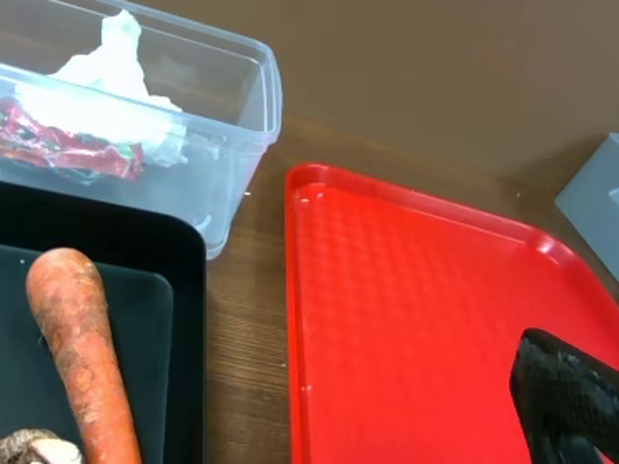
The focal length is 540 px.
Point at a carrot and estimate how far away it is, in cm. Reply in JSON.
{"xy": [64, 283], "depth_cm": 27.2}
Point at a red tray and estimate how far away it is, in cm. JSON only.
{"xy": [426, 278], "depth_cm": 43.2}
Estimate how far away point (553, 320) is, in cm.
43.5
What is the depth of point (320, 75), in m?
0.599
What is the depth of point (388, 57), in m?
0.587
